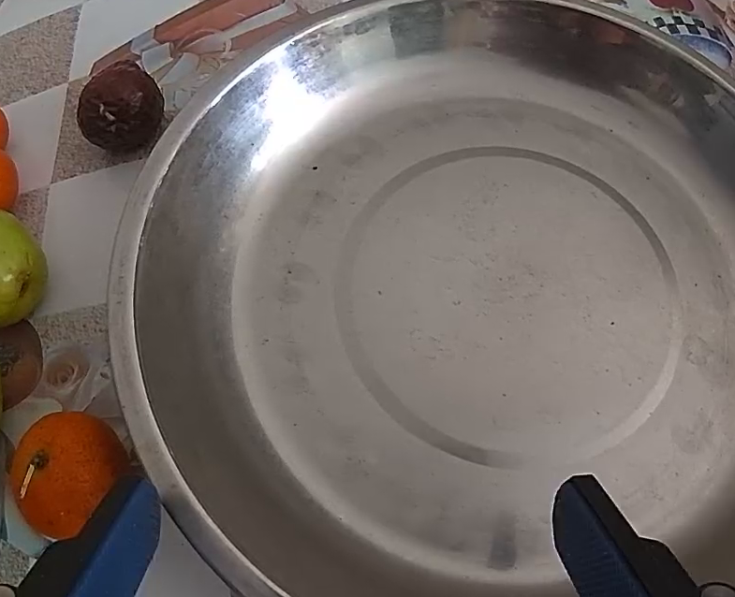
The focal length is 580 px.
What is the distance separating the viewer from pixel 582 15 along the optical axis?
0.650 ft

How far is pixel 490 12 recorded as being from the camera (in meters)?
0.205

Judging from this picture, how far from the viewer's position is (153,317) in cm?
15.1

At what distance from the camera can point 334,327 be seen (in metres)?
0.177

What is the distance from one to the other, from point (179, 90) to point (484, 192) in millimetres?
136

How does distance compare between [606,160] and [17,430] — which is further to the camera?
[606,160]

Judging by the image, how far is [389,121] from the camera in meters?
0.212

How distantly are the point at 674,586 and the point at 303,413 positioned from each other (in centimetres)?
11.5

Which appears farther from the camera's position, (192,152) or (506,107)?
(506,107)

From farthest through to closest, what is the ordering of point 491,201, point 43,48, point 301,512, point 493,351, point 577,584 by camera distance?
point 43,48 > point 491,201 > point 493,351 > point 301,512 > point 577,584

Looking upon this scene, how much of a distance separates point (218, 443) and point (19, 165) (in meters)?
0.169

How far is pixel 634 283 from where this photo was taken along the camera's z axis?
0.593ft

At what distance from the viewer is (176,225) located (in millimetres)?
169

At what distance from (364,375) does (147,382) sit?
6.4 centimetres

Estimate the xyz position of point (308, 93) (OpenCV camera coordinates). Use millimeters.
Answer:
(-21, -75, 201)

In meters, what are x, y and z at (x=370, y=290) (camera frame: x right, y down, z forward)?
(0.001, -0.003, 0.182)

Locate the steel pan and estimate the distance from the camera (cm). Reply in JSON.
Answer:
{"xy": [493, 292], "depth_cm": 18.1}

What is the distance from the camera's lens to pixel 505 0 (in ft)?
0.661
